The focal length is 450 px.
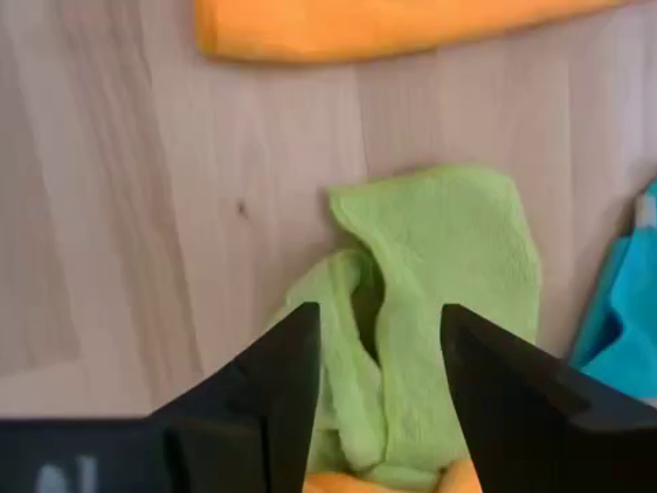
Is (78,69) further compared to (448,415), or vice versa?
(448,415)

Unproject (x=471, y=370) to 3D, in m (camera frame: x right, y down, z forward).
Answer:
(0.028, 0.024, 0.086)

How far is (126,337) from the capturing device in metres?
0.200

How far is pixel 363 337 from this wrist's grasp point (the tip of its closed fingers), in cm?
11.1

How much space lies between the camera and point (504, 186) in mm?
231

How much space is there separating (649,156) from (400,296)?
0.219 m

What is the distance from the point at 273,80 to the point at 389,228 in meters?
0.087

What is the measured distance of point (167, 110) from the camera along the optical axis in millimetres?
193

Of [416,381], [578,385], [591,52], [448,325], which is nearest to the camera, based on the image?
[578,385]

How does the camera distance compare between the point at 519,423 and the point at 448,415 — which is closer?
the point at 519,423

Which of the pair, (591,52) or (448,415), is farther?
(591,52)

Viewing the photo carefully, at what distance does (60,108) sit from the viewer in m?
0.181

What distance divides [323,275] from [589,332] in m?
0.194

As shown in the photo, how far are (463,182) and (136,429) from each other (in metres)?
0.213

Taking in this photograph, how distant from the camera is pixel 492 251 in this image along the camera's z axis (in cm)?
22.8

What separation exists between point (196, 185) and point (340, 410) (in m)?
0.118

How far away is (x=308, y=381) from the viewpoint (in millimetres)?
84

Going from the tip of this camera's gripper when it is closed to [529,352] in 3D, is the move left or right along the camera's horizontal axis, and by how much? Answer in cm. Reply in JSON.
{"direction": "right", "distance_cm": 2.0}

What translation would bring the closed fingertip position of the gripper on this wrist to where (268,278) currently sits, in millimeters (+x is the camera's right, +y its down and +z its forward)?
(-44, -3, 108)

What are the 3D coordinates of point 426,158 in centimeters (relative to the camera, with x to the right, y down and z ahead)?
(5.3, -4.7, 23.6)

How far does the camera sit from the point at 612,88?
0.900 feet

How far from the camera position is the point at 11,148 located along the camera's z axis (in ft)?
0.584

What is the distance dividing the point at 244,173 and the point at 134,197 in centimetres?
4.8

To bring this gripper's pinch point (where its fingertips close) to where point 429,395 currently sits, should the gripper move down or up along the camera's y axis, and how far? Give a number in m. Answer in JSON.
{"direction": "down", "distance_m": 0.055}

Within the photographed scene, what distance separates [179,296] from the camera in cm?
20.4

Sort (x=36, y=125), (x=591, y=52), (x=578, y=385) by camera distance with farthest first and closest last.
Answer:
(x=591, y=52), (x=36, y=125), (x=578, y=385)

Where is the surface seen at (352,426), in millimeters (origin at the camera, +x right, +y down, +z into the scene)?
(11, 81, 199)
